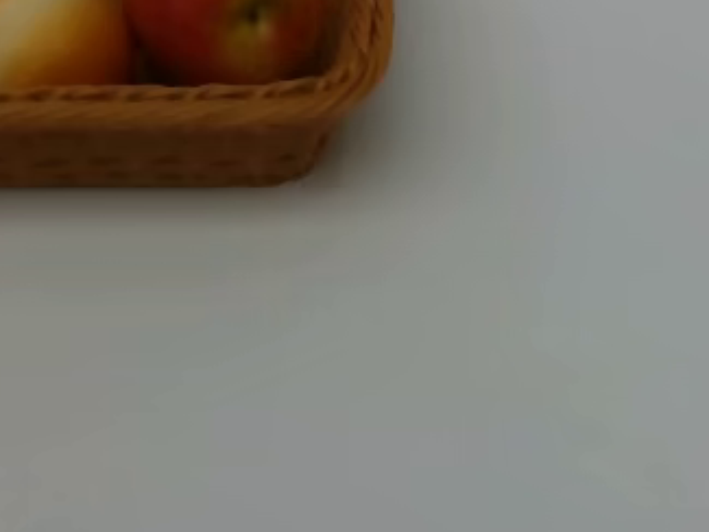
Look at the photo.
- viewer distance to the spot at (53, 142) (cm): 52.7
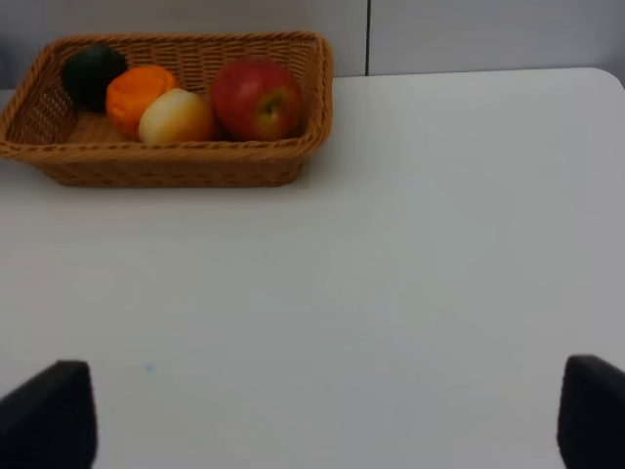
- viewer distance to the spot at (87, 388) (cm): 11.7
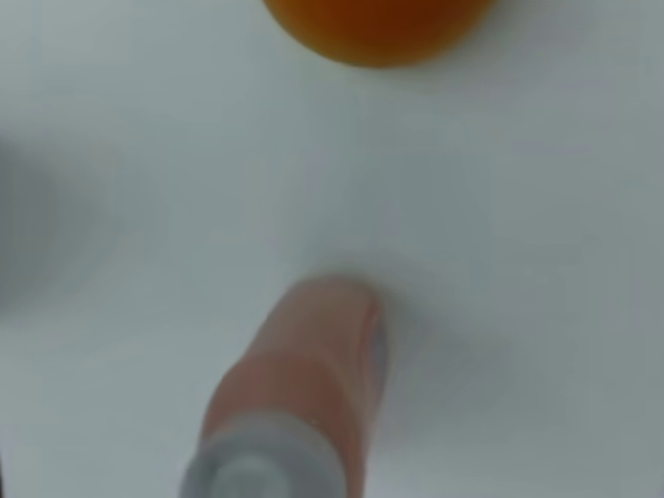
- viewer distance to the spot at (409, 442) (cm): 25.3
